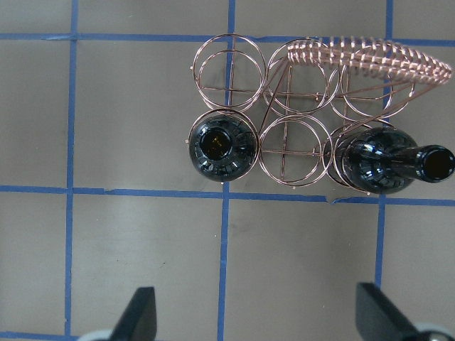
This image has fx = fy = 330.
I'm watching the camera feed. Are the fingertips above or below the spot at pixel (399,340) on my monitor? above
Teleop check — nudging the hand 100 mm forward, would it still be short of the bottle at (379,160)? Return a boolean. true
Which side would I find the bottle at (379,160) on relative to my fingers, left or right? right
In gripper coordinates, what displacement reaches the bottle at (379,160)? right by 134 mm, up by 53 mm, forward by 164 mm
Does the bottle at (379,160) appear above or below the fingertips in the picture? above
